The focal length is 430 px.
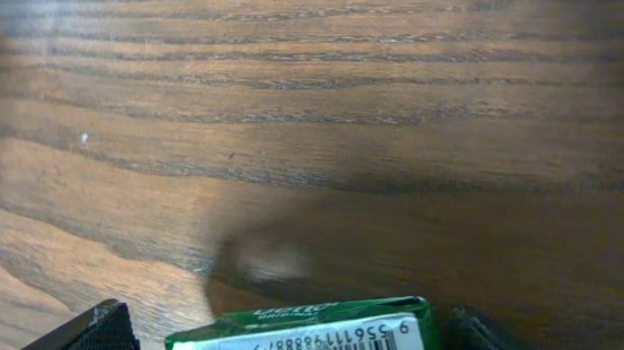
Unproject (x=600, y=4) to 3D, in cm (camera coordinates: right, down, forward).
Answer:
(6.7, -4.0, 10.4)

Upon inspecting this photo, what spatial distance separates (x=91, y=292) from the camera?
0.413 feet

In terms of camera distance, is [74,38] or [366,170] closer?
[366,170]

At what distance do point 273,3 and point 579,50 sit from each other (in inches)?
3.15

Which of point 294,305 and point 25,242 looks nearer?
point 294,305

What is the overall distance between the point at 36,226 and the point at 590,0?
0.170 m

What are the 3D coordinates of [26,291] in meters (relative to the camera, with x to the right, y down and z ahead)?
(-0.093, 0.038, 0.132)

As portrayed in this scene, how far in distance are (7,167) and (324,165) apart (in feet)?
0.372

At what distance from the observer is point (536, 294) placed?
0.097 m

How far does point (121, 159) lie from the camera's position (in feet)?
0.428

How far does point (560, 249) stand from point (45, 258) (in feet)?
0.479

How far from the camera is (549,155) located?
0.101 meters

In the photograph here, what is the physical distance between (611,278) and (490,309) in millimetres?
25

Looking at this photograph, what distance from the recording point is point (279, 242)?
0.373ft

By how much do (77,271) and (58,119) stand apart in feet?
0.171

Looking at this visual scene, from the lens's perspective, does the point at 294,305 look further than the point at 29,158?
No

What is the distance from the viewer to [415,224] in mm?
106

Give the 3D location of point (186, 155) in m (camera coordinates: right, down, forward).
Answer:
(-0.038, -0.006, 0.125)

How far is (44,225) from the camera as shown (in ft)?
0.440

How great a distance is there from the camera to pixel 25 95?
0.145 metres

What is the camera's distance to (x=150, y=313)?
120mm
